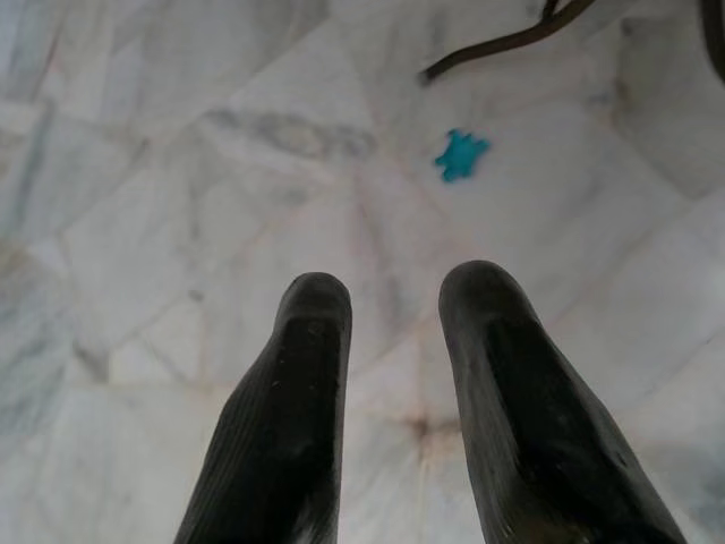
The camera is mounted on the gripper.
How much further from the lens than pixel (630, 397) is the blue scrap at (462, 153)? A rough figure will do. Write numbers in words.
Answer:
Seven inches.
What's the depth of pixel (361, 213) in this frame? A rough figure will do. Write numbers in words.
Answer:
Thirty-one inches.
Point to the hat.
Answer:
Not visible.
Point to a can.
Answer:
No can visible.
